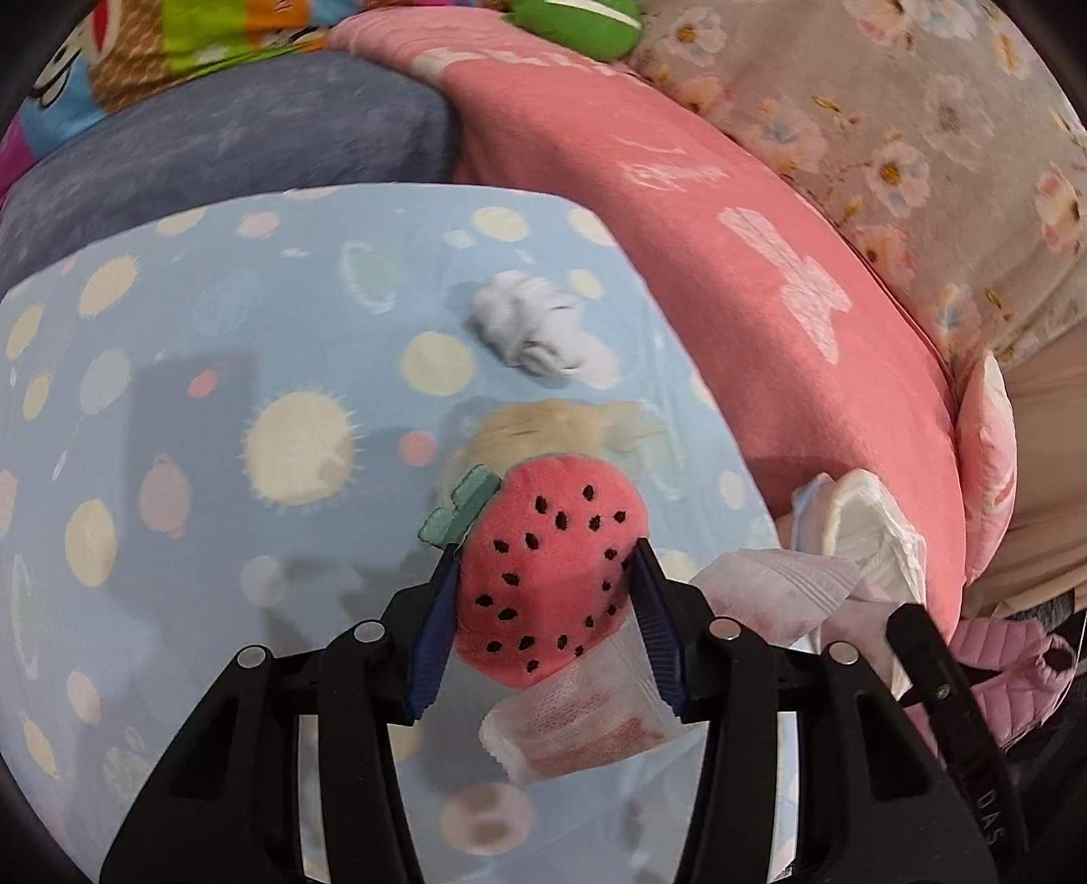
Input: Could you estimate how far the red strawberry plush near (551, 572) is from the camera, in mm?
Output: ~104 millimetres
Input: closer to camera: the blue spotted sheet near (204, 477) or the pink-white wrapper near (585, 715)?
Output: the pink-white wrapper
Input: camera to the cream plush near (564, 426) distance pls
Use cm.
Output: ~19.1 centimetres
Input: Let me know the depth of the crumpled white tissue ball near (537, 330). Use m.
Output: ~0.230 metres
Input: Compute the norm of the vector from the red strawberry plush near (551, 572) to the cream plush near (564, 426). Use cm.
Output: ~9.6 centimetres
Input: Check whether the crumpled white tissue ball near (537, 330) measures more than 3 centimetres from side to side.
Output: yes
